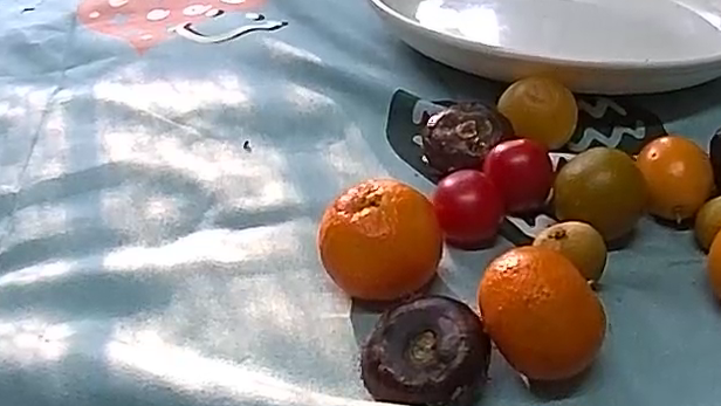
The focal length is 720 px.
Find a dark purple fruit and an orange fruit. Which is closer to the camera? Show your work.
Dark purple fruit: at (427, 349), depth ≈ 22.9 cm
Orange fruit: at (382, 243), depth ≈ 25.3 cm
Compare the depths: 22.9 < 25.3
Closer to the camera: dark purple fruit
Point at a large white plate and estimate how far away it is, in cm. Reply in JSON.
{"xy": [505, 5], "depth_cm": 46.7}
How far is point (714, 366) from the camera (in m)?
0.245
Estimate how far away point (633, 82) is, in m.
0.348
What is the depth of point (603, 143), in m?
0.355
